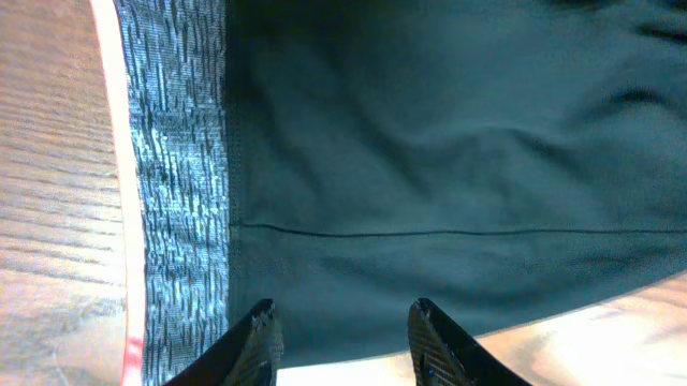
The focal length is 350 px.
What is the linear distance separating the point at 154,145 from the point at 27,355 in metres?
0.117

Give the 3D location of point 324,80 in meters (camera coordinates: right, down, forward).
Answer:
(-0.010, -0.053, 0.163)

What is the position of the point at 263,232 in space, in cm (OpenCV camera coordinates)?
(-4.2, 2.0, 17.7)

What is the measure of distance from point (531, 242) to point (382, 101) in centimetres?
13.6

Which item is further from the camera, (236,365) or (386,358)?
(386,358)

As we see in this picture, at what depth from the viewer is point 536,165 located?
8.13 inches

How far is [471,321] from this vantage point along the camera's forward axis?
226 millimetres

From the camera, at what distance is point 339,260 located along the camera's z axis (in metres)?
0.191

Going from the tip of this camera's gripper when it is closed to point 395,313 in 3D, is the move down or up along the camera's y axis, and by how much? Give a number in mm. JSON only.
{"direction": "down", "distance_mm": 38}

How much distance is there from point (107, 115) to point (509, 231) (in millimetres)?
221

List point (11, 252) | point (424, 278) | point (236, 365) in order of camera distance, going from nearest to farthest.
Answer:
point (236, 365) < point (11, 252) < point (424, 278)

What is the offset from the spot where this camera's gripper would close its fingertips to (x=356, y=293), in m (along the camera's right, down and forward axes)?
(0.007, 0.023, 0.102)

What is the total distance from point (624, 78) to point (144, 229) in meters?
0.275

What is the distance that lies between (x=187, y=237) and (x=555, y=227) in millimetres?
219

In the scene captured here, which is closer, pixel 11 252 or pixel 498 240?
pixel 11 252

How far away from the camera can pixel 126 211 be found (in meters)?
0.155

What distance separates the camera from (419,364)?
0.280ft

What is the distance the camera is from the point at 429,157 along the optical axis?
0.620 ft

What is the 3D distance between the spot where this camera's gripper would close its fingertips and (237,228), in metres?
0.095

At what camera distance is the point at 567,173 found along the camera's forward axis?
214 millimetres

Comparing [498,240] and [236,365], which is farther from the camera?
[498,240]

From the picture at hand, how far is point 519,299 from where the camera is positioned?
23.1 cm

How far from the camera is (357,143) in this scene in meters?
0.176

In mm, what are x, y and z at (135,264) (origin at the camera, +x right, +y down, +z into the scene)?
(-99, 33, 163)

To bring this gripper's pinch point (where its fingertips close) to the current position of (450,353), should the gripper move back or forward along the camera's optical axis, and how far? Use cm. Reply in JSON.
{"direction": "back", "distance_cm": 3.3}

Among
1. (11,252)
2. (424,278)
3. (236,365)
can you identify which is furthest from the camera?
(424,278)

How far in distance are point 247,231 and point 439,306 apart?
12.6 centimetres
